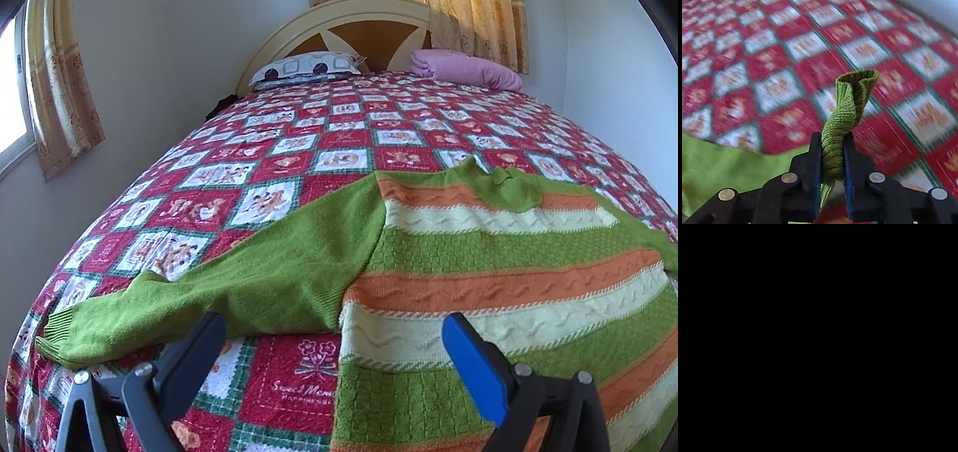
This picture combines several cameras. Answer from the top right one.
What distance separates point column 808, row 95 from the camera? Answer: 14.1 inches
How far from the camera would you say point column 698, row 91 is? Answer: 16.5 inches
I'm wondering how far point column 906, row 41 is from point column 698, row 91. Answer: 19.6 inches
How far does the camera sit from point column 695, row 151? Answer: 12.3 inches
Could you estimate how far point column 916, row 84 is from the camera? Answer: 12.8 inches
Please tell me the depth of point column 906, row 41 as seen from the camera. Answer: 16.1 inches
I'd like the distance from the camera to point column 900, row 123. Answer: 11.2 inches
